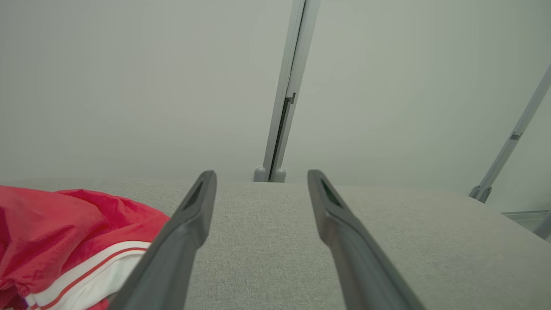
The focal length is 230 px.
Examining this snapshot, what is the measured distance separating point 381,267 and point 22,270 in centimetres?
23.0

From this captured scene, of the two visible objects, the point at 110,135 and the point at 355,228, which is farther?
the point at 110,135

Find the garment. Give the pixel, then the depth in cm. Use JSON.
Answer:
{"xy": [38, 235], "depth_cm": 15.7}

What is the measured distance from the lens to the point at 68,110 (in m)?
0.568

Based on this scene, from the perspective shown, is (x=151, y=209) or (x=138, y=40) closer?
(x=151, y=209)

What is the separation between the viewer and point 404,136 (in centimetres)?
84.4

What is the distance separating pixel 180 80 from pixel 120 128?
8.66 inches

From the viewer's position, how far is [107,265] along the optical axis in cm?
19.6

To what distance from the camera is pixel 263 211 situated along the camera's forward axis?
14.06 inches

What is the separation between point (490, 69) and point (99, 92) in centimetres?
123.9

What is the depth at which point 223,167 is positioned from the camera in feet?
2.443

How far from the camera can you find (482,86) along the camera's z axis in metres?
0.821

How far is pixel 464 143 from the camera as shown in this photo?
0.917 meters

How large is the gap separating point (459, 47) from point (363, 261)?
3.164 feet

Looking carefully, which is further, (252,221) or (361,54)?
(361,54)

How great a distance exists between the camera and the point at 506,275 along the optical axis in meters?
0.322

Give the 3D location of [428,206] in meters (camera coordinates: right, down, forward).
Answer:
(0.334, 0.113, 0.503)

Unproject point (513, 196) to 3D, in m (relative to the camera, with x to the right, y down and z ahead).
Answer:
(1.147, 0.201, 1.083)
